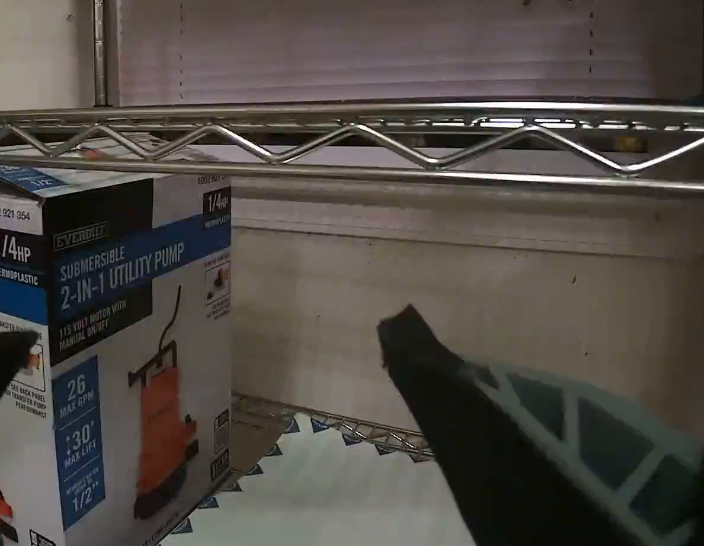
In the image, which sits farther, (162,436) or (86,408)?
(162,436)

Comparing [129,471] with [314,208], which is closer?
[129,471]

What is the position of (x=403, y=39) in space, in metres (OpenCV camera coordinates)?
(0.077, -0.304, 0.755)

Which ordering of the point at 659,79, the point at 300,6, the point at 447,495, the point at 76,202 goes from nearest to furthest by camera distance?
the point at 76,202
the point at 447,495
the point at 659,79
the point at 300,6

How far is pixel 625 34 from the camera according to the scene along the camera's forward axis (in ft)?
2.24

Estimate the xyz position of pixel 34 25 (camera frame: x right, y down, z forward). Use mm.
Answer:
(-509, -407, 819)

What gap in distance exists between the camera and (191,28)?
82.9cm

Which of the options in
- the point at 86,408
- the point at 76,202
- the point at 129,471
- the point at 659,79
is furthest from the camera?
the point at 659,79

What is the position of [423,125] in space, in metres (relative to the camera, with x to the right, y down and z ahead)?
(0.038, -0.072, 0.293)

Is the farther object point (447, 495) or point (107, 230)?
point (447, 495)

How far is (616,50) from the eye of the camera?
0.69 m

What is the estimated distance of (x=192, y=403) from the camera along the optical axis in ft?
1.70

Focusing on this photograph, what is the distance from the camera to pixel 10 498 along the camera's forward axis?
1.267ft

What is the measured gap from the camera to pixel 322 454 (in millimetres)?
580

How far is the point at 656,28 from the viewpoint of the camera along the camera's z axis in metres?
0.67

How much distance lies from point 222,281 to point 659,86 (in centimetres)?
54.7

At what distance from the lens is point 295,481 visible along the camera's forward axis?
21.25 inches

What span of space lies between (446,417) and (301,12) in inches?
31.16

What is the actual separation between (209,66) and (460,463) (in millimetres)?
853

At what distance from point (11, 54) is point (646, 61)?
943mm

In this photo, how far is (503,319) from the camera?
29.38 inches

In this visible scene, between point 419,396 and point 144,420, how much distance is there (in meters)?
0.40

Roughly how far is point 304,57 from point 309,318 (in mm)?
367
